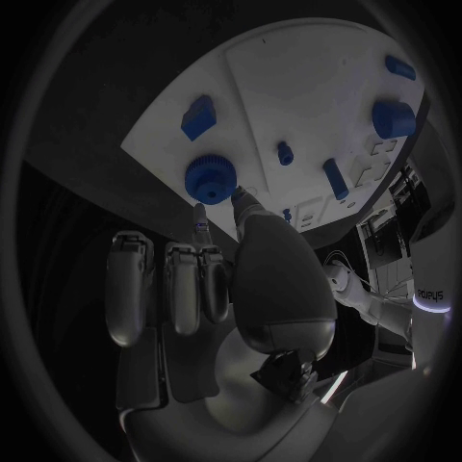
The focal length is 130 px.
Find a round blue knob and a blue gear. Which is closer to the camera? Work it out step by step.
Round blue knob: pixel (284, 153), depth ≈ 9.8 cm
Blue gear: pixel (211, 178), depth ≈ 12.9 cm
Comparison: 9.8 < 12.9
Closer to the camera: round blue knob
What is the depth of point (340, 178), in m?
0.107
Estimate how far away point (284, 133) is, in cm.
9.5
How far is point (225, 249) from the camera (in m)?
0.410
